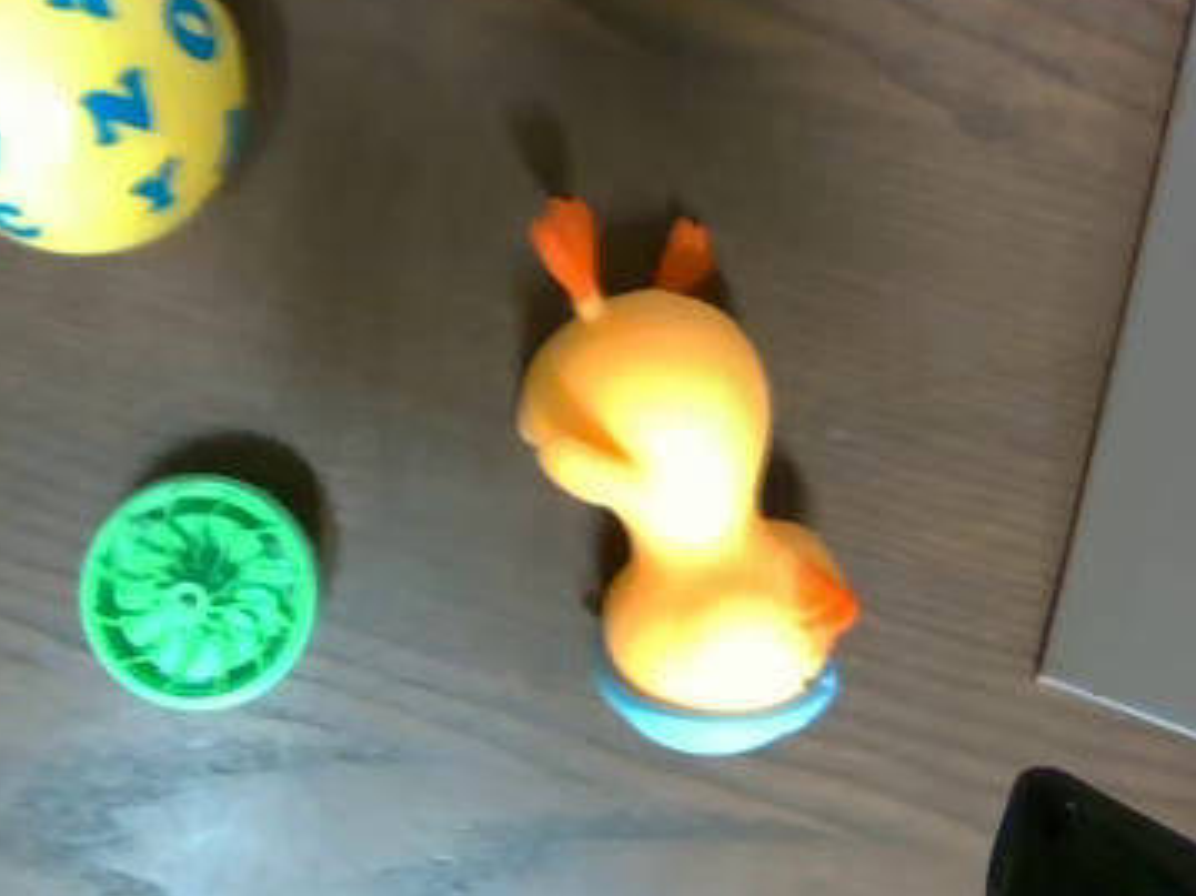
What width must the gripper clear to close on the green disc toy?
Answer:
5.0 centimeters.
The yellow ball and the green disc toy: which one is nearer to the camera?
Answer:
The yellow ball.
